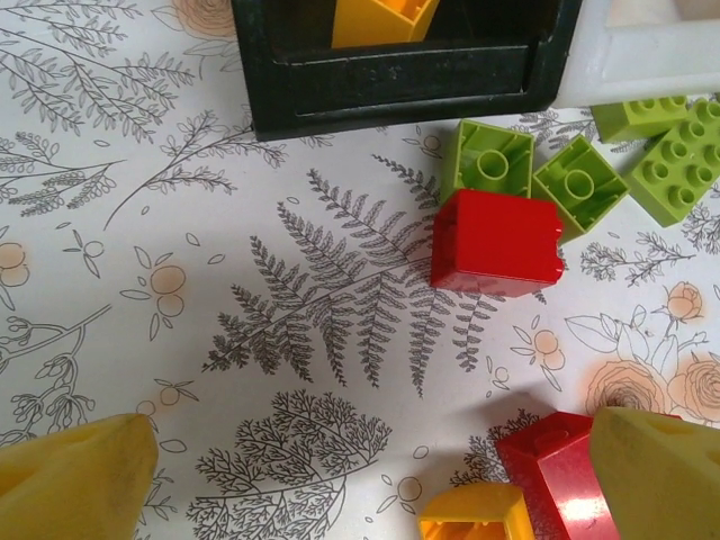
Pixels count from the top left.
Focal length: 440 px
Input: Compared with the spot now at the image centre, does the red brick near (495, 242) slip out of the picture later or earlier when the camera turns right?
1: earlier
2: later
Output: 2
Input: To bring the red brick near (495, 242) and the gripper together by moving only the gripper, which way should it go in the camera view: right or left?
1: right
2: left
Output: 1
